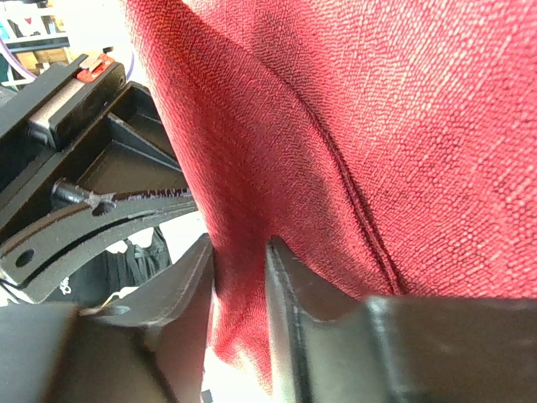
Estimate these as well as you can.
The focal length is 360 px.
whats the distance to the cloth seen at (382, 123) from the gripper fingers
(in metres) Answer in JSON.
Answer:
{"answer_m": 0.078}
